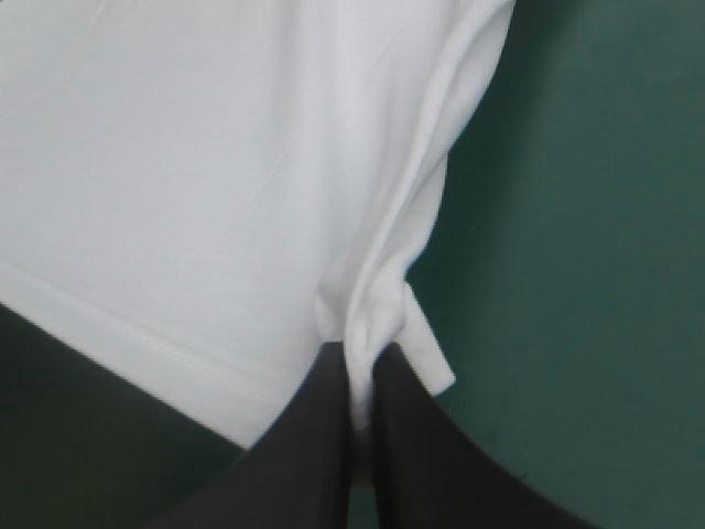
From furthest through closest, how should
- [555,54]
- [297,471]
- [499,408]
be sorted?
1. [555,54]
2. [499,408]
3. [297,471]

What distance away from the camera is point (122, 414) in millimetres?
323

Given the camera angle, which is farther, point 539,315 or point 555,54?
point 555,54

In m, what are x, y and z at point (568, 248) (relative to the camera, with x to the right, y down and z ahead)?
(0.131, 0.006, 0.329)

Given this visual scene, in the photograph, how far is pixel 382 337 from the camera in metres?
0.116

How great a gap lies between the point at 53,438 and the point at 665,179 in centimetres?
40.0

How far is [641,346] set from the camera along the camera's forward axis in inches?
11.69

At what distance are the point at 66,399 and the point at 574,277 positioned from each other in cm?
31.2

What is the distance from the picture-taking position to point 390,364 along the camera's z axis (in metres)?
0.105

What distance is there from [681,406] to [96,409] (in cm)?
32.5

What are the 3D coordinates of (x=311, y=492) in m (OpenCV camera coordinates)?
(-0.005, 0.031, 0.067)

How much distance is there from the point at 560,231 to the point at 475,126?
0.097m

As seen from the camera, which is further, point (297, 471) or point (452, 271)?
point (452, 271)

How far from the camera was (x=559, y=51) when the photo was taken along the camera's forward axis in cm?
40.0

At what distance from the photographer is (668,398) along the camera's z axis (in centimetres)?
28.3

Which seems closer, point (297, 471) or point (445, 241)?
point (297, 471)

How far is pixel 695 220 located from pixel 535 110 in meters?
0.121

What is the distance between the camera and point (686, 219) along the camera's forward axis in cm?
32.6

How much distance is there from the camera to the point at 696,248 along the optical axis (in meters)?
0.317

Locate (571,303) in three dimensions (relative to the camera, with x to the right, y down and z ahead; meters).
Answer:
(0.126, 0.037, 0.314)

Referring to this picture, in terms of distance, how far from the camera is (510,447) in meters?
0.284

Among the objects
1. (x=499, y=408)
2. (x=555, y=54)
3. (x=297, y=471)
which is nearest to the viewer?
(x=297, y=471)

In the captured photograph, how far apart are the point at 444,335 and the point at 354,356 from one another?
0.216 m
